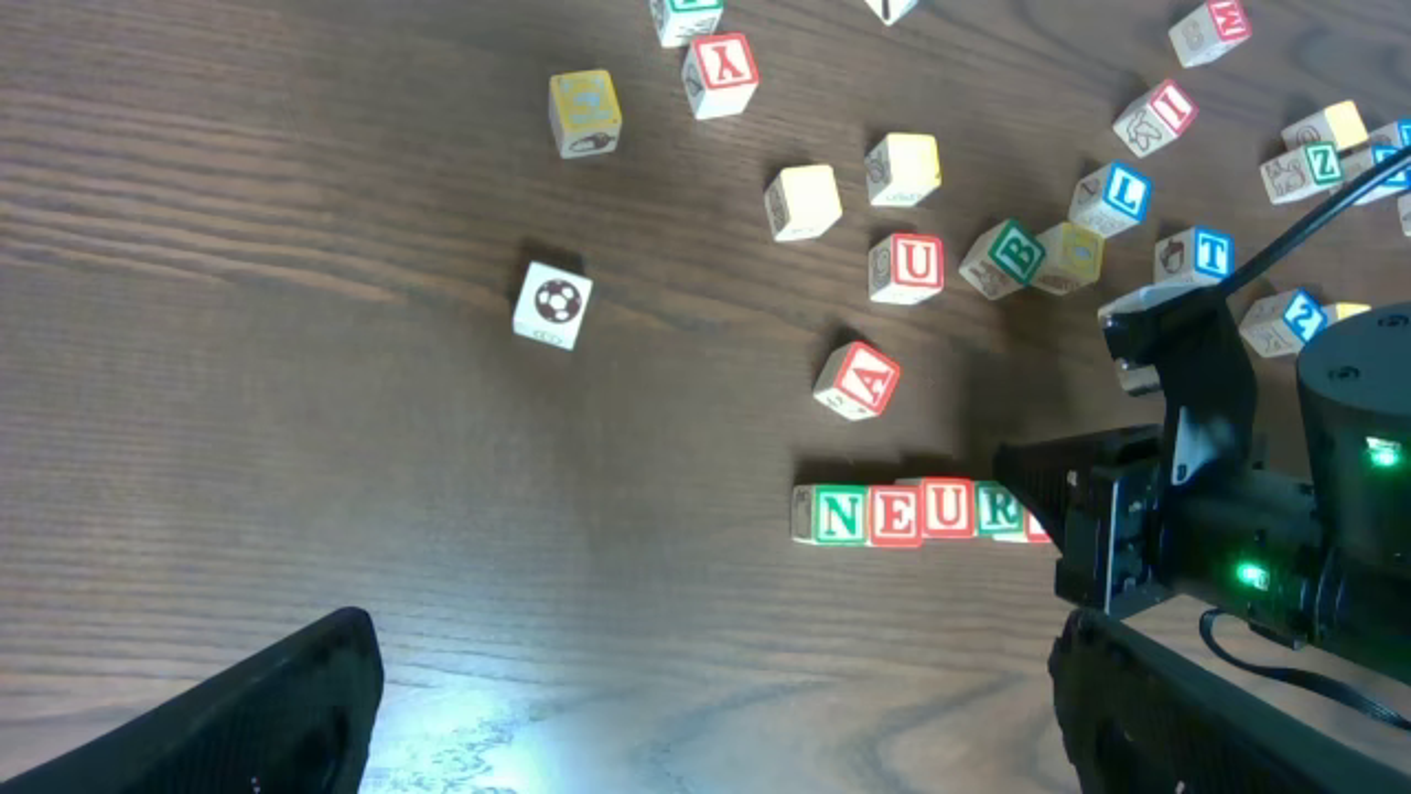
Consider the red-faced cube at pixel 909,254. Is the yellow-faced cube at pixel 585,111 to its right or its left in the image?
Left.
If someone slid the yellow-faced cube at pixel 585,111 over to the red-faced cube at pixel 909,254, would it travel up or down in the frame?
Down.
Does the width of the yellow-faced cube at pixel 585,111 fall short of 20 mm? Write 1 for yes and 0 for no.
0
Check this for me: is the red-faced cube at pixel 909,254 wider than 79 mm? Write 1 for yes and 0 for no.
0
